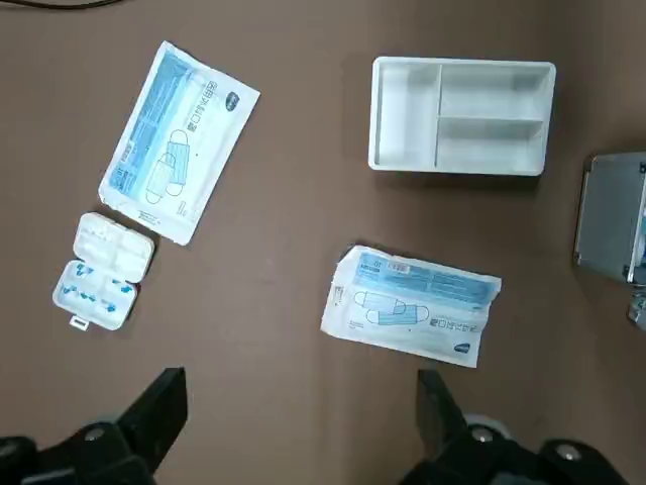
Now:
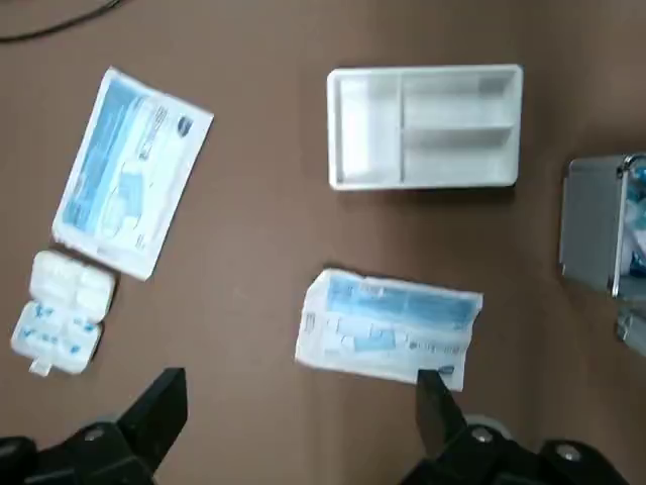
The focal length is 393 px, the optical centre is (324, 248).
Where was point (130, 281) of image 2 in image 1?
[169, 245]
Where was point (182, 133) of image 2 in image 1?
[229, 108]
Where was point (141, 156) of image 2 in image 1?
[189, 127]
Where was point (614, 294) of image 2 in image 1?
[629, 280]
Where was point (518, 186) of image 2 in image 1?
[543, 177]
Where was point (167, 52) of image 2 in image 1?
[220, 29]
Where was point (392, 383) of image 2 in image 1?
[410, 357]
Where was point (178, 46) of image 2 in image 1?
[231, 24]
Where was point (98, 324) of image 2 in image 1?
[135, 286]
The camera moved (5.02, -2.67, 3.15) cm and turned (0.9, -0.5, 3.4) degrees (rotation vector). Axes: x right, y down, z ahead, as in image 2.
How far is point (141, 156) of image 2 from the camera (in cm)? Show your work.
In image 1: (189, 127)
Lens distortion: small
Corrected for the turn = (189, 127) rotated by (-0.9, 0.5, -3.4) degrees = (187, 142)
Shift in x = 187 - 141 = 46 px
Pixels from centre = 187 - 324 = -137 px
Depth = (focal length * move right - pixels from centre * move ahead) / shift = (393 * 5.02 - (-137) * 3.15) / 46 = (1972.86 - (-431.55)) / 46 = 2404.41 / 46 = 52.3 cm
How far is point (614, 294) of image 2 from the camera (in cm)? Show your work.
In image 1: (629, 280)
Lens distortion: small
Corrected for the turn = (629, 280) rotated by (-0.9, 0.5, -3.4) degrees = (636, 268)
Shift in y = 268 - 294 = -26 px
Pixels from centre = 268 - 248 = 20 px
Depth = (focal length * move down - pixels from centre * move ahead) / shift = (393 * (-2.67) - 20 * 3.15) / (-26) = (-1049.31 - 63) / (-26) = -1112.31 / (-26) = 42.8 cm
